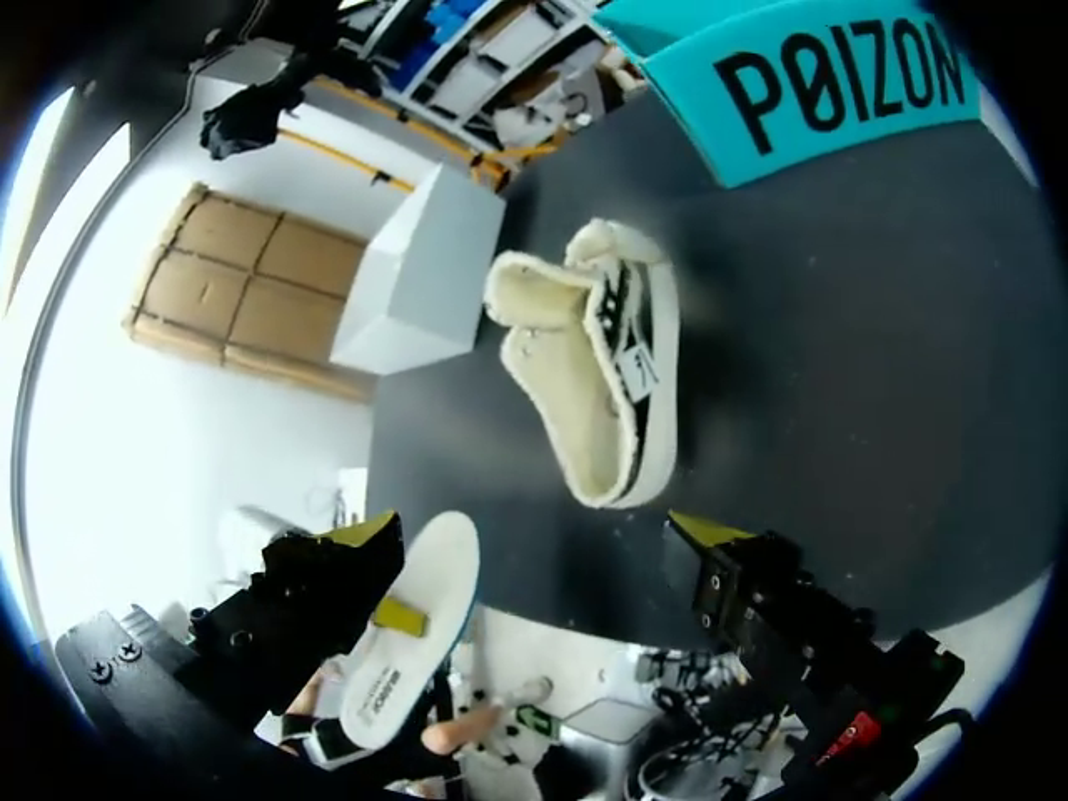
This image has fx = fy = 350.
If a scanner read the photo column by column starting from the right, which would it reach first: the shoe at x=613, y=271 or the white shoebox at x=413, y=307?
The shoe
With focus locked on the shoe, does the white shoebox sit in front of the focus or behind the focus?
Behind the focus
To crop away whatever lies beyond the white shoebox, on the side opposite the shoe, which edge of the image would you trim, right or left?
Left
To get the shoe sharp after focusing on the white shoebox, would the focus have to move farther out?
No
